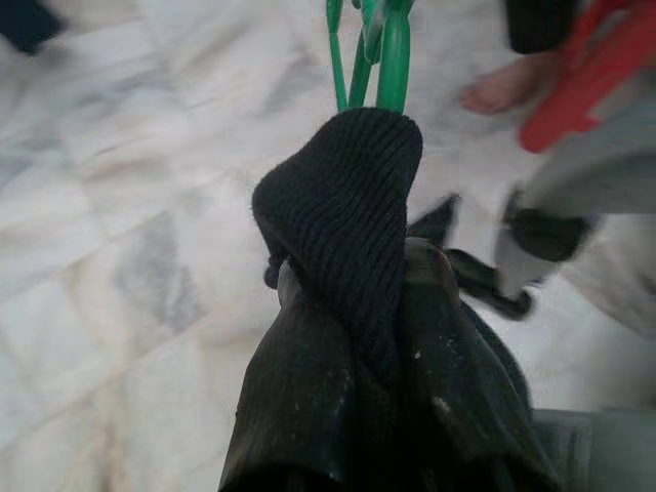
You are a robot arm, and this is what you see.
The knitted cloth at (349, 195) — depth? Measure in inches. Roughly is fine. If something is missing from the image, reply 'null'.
approx. 3 inches
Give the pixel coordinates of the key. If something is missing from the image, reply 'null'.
null
